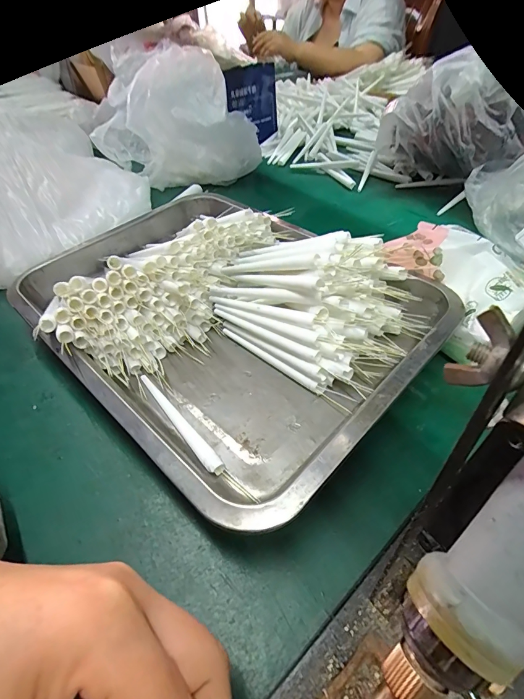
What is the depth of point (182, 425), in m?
0.270
